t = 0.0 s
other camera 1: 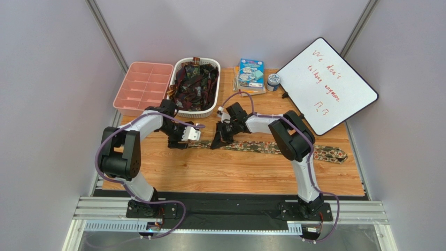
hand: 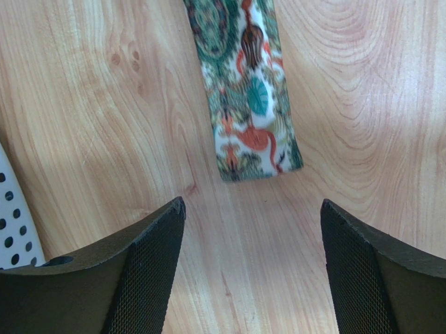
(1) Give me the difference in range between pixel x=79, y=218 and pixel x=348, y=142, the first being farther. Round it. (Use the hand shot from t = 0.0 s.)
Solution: Seen from the camera, pixel x=79, y=218 lies further off than pixel x=348, y=142 by about 5 centimeters.
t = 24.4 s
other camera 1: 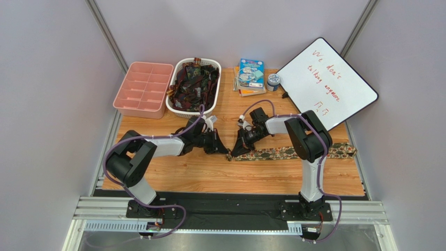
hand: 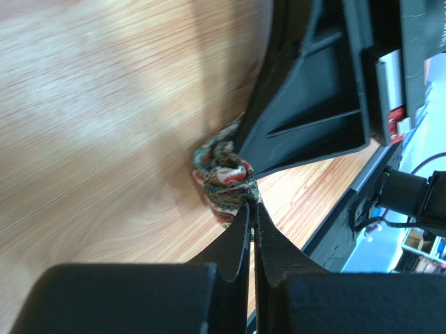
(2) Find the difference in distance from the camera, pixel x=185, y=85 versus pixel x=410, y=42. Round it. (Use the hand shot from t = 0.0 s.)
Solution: The depth of pixel x=185, y=85 minus the depth of pixel x=410, y=42 comes out to 3 centimeters.
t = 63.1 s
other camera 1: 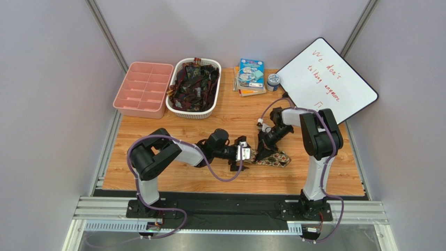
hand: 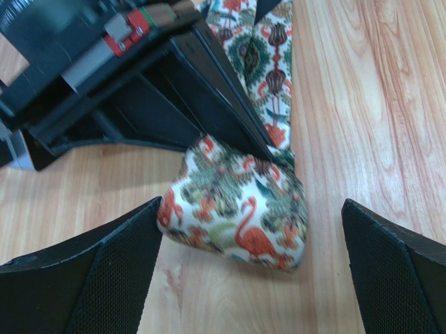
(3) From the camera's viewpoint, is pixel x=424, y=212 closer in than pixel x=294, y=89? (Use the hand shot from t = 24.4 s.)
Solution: no
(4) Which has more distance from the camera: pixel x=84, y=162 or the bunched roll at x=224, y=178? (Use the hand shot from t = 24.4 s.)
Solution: Comparing the bunched roll at x=224, y=178 with pixel x=84, y=162, the object at greater depth is the bunched roll at x=224, y=178.
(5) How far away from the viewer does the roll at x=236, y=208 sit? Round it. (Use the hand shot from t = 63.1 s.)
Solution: From the look of it, the roll at x=236, y=208 is 13 centimeters from the camera.
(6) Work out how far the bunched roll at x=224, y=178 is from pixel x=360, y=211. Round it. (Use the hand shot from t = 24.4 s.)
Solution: The distance from the bunched roll at x=224, y=178 to pixel x=360, y=211 is 33 centimeters.
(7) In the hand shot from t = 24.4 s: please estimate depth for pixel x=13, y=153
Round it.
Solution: Measured from the camera, pixel x=13, y=153 is 11 centimeters away.
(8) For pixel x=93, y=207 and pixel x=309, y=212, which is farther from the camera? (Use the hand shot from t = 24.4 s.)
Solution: Of the two, pixel x=93, y=207 and pixel x=309, y=212, the farther is pixel x=309, y=212.
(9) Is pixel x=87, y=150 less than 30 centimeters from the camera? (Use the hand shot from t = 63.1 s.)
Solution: yes
